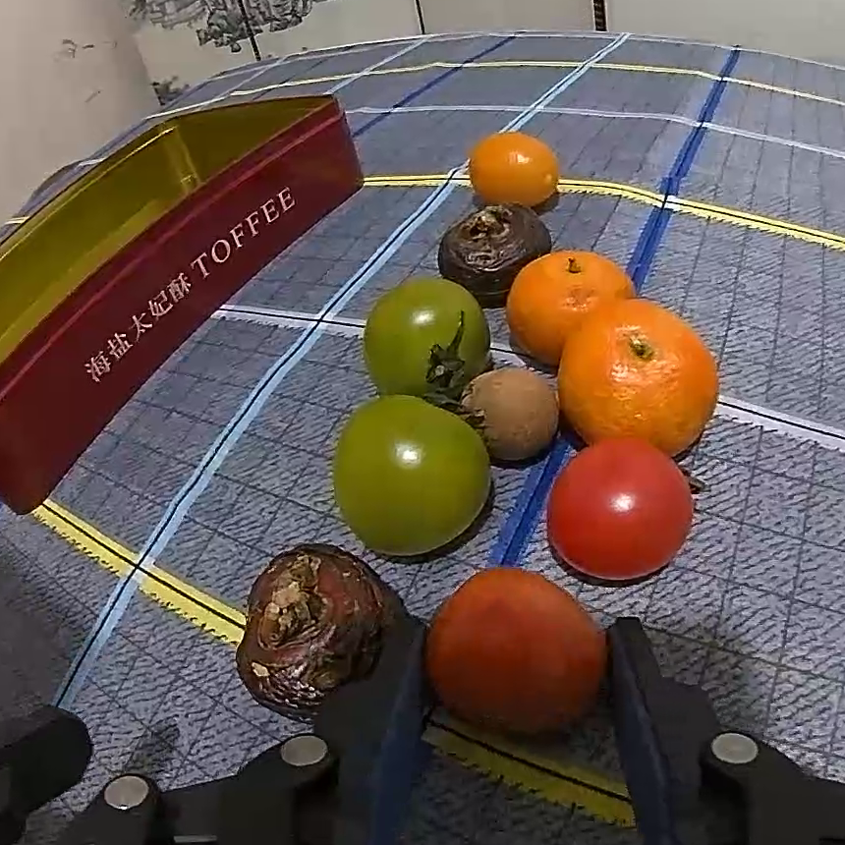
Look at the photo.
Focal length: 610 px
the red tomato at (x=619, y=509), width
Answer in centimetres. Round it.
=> Around 3 cm
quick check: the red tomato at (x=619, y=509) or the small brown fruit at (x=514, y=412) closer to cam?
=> The red tomato
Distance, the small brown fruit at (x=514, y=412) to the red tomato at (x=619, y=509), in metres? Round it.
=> Around 0.04 m
